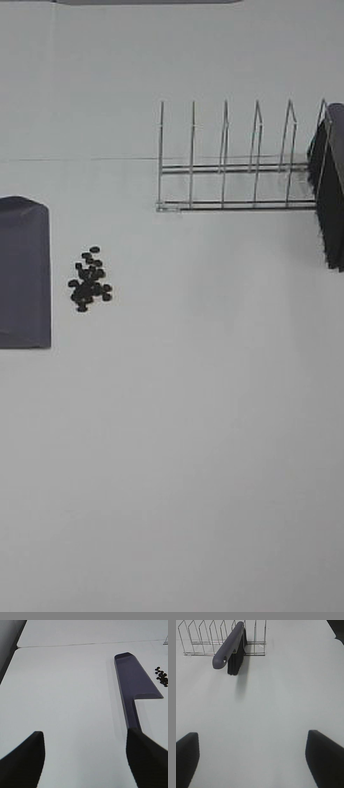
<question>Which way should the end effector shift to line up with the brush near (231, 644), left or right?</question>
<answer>Left, as far as I can tell.</answer>
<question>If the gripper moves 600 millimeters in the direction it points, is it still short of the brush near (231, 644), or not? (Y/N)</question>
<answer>N</answer>
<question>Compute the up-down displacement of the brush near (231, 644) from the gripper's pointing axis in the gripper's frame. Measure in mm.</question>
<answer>I'd say 39 millimeters up.</answer>
